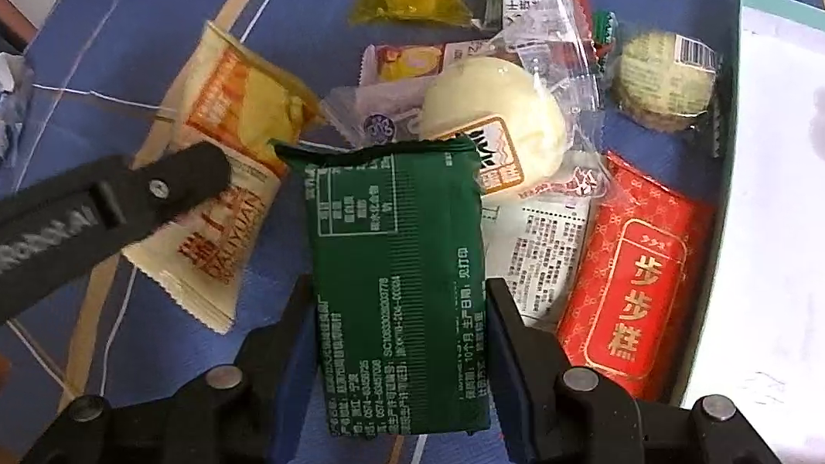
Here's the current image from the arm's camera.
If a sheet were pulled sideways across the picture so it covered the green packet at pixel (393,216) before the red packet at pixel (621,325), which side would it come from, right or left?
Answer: left
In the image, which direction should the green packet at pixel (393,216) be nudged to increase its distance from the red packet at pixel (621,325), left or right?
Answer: left
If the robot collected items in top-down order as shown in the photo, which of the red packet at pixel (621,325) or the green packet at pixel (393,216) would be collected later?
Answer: the red packet
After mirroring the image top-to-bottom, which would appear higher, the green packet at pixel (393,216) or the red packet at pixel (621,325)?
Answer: the red packet
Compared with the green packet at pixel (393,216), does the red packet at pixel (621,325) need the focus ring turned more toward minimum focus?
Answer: no
